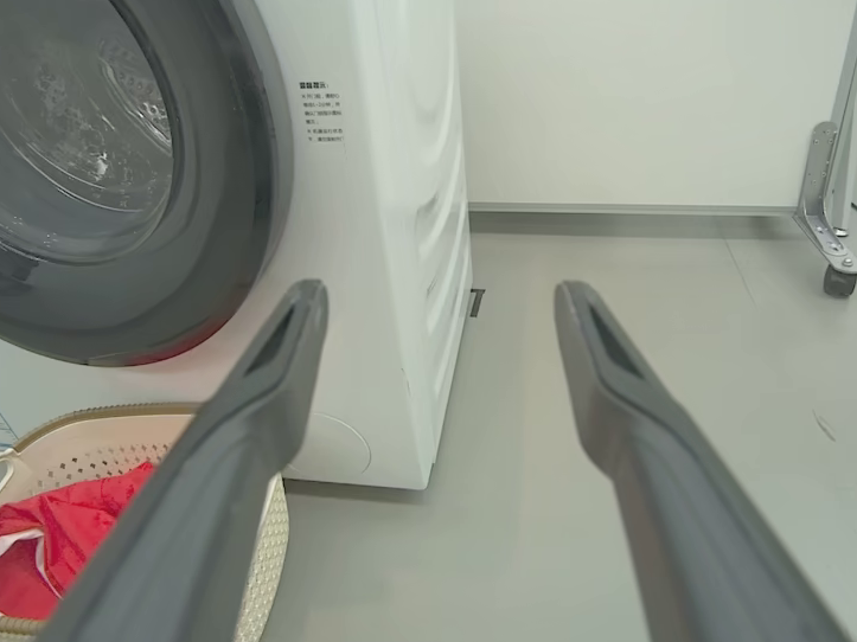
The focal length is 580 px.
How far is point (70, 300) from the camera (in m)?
0.566
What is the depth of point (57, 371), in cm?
68.3
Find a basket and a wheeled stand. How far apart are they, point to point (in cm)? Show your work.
Basket: pixel (89, 444), depth ≈ 68.1 cm
Wheeled stand: pixel (811, 217), depth ≈ 110.4 cm
Gap in the image plane ≈ 119.2 cm
Depth gap = 110.4 − 68.1 = 42.3 cm
Total distance = √(gap in the image plane² + depth gap²) = √(119.2² + 42.3²) = 126.5 cm
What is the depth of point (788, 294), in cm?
101.3
